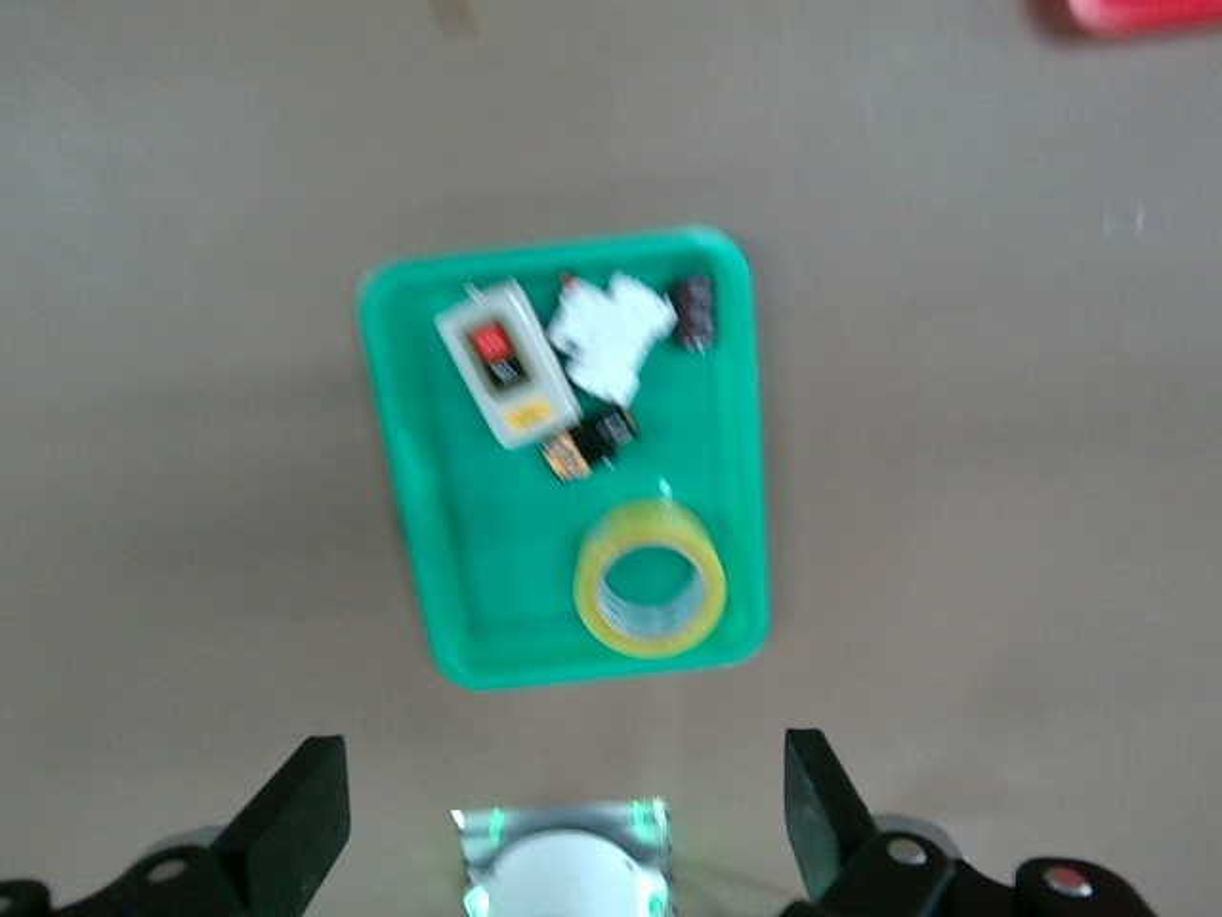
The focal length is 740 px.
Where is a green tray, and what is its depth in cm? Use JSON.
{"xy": [459, 554], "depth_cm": 57.9}
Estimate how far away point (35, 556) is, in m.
0.572
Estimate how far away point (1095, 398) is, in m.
0.548
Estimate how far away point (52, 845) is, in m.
0.667
